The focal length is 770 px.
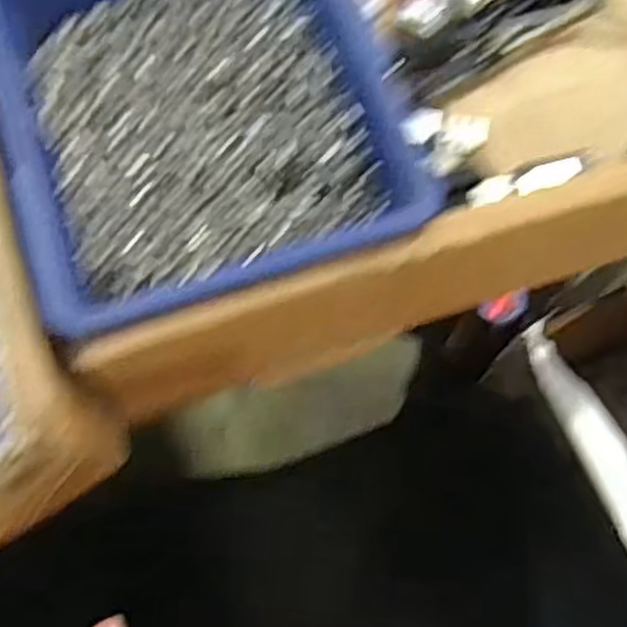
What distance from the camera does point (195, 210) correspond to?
0.841 feet

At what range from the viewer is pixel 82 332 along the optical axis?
0.721 feet

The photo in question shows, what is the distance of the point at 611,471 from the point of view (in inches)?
24.92

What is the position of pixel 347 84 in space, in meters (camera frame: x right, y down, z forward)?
(0.011, -0.078, 0.258)

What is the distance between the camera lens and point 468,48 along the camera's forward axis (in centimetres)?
31.1

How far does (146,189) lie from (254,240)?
1.66 inches

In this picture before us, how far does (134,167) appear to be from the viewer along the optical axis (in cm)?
25.9

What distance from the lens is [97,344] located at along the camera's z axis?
22.3 centimetres

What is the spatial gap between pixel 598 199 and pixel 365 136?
76 millimetres

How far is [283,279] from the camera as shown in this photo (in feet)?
0.764

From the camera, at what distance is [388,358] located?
3.504 ft

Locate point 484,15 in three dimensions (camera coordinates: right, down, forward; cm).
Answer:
(7.0, -12.2, 31.2)

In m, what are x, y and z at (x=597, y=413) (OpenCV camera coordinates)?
(0.240, 0.083, 0.654)

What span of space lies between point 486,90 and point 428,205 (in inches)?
4.06

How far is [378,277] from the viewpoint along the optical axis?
23.4 centimetres

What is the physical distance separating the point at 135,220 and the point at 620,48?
0.704ft

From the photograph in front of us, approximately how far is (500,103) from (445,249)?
4.10 inches
